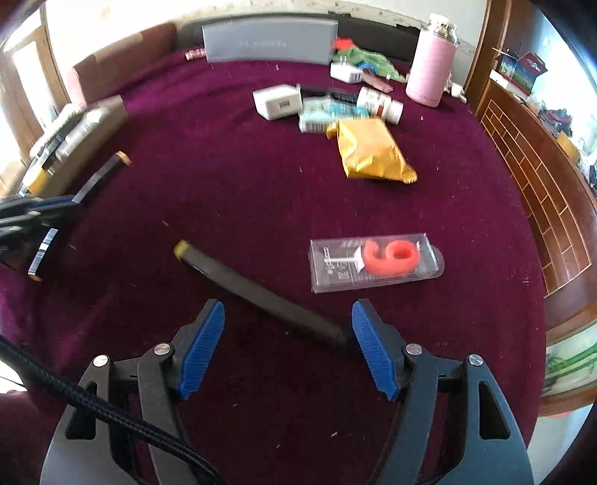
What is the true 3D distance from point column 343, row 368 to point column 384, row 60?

around 62.6 centimetres

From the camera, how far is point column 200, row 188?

around 17.7 centimetres

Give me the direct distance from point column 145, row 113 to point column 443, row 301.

around 43.1 centimetres

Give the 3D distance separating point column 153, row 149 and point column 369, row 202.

around 22.9 centimetres

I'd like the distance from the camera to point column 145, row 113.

around 26.5 centimetres

